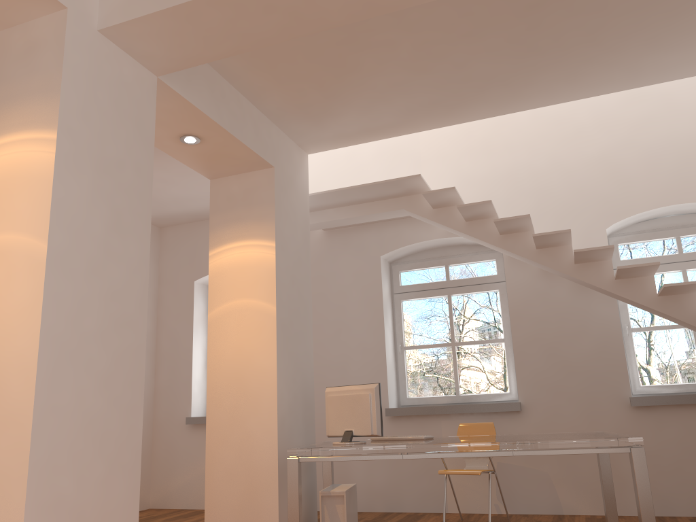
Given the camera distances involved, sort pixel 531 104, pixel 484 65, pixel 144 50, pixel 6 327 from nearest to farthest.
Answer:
pixel 6 327 < pixel 144 50 < pixel 484 65 < pixel 531 104

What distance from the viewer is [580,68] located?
14.8ft

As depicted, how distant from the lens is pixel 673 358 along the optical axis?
7.24 metres

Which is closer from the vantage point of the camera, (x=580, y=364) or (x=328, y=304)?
(x=580, y=364)

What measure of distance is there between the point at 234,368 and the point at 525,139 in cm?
381

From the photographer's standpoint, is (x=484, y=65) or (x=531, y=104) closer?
(x=484, y=65)

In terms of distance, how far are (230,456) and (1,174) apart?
2.67 meters

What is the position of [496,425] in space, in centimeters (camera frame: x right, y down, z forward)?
(143, 159, 580)

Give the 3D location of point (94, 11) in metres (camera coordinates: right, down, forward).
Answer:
(-1.35, -1.33, 3.22)

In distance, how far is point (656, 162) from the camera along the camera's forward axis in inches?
229

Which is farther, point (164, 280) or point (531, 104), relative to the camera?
point (164, 280)

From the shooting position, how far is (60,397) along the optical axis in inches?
106

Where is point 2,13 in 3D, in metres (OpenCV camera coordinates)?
(-1.75, -1.25, 3.05)

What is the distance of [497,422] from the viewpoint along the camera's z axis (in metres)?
5.81

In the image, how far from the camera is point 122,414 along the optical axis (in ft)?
9.94

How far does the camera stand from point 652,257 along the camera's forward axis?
5.94m

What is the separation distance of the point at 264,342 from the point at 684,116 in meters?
4.52

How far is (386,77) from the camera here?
4516 mm

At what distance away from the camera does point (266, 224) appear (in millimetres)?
4962

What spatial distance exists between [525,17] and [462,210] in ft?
6.01

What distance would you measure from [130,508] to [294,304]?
2.35 m

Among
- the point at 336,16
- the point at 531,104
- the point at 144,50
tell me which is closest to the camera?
the point at 336,16

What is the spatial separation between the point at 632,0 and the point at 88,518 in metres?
4.21
